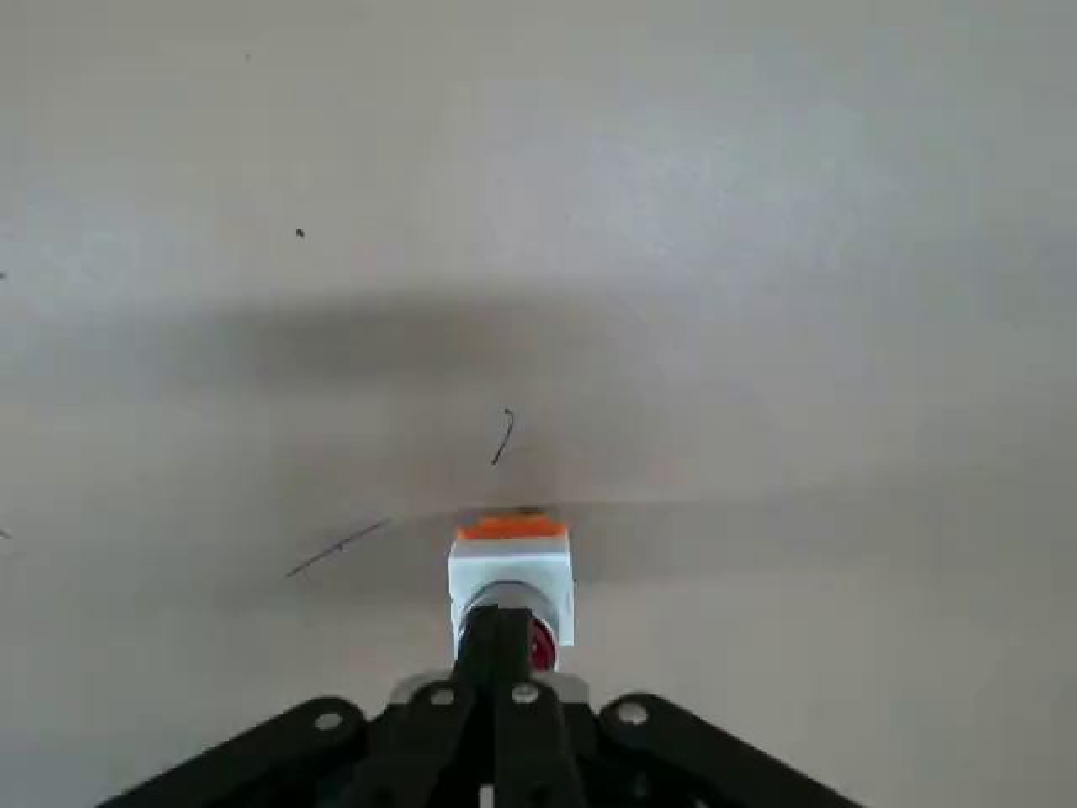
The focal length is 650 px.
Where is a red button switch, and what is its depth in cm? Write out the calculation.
Location: (509, 581)
Edges: (450, 590), (572, 590)
Apparent size = 572 − 450 = 122 px
Actual size ≈ 3.6 cm
Distance from the camera = focal length × actual size ÷ apparent size = 650 × 3.6 ÷ 122 = 19.2 cm
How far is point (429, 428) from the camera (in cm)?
23.1
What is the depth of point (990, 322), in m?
0.224
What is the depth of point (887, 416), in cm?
23.1
